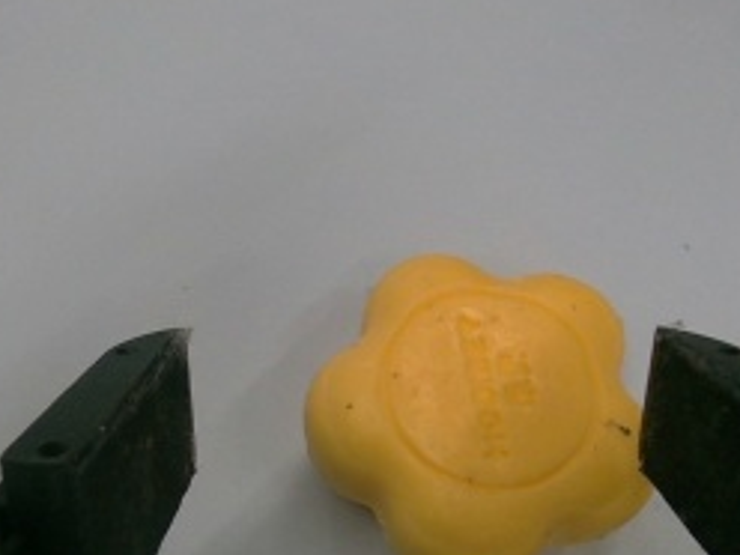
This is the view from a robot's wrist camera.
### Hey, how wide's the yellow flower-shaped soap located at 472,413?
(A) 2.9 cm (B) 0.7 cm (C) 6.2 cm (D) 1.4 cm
C

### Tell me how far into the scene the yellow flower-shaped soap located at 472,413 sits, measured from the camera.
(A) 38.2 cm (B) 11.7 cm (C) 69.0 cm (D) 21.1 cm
B

